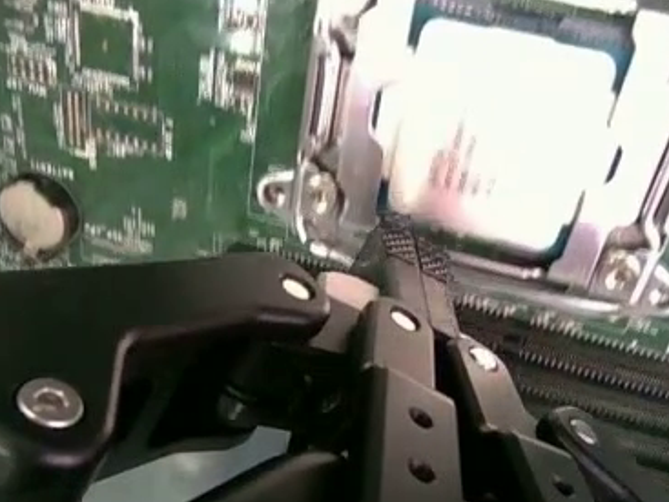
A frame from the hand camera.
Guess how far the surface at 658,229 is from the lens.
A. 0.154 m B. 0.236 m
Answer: A. 0.154 m
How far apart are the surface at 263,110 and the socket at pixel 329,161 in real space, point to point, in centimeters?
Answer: 2.0 cm.
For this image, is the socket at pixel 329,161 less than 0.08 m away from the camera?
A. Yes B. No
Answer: B. No
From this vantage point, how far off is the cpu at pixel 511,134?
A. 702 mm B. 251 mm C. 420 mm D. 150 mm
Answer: D. 150 mm
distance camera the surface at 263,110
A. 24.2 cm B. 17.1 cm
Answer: B. 17.1 cm
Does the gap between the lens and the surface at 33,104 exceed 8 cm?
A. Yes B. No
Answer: A. Yes
